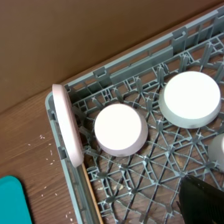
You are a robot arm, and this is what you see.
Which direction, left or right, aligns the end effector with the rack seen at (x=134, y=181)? right
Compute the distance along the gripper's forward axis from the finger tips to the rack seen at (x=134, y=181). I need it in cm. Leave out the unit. 27.5
